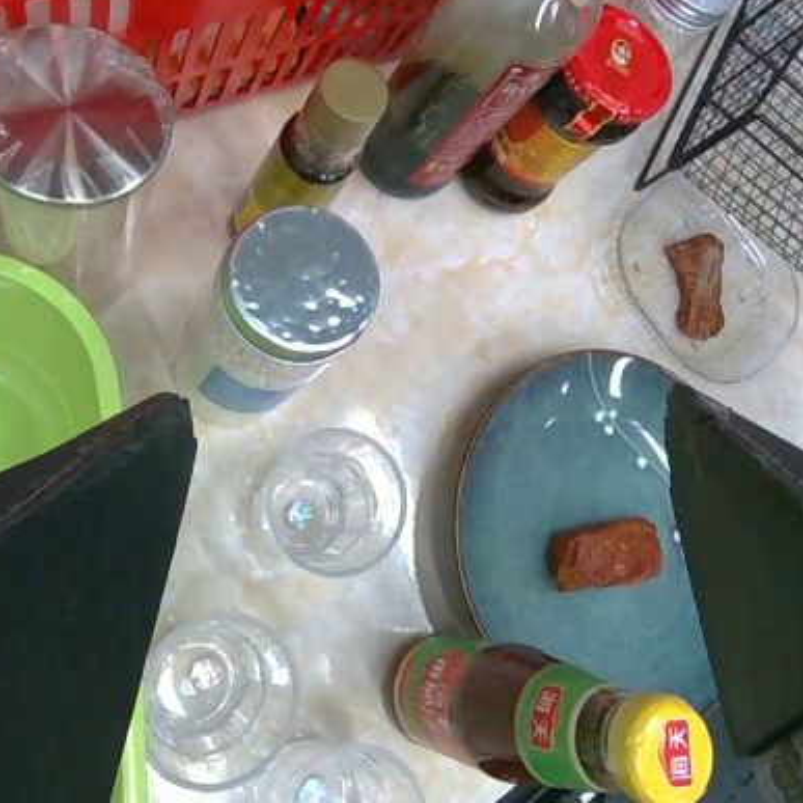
Q1. If the yellow-capped bottle near (567, 721) gets picked up only if it is not farther from the camera than the red-lidded jar near (606, 67), does the yellow-capped bottle near (567, 721) get picked up?
A1. yes

Q2. To measure how far the red-lidded jar near (606, 67) is from the gripper, holding the tape's zero end at the gripper, which way would the tape run as seen from the camera, right or left?
A2. right

Q3. Should a hand pushing the red-lidded jar near (606, 67) toward the gripper rest on its left side, camera's view?
A3. no

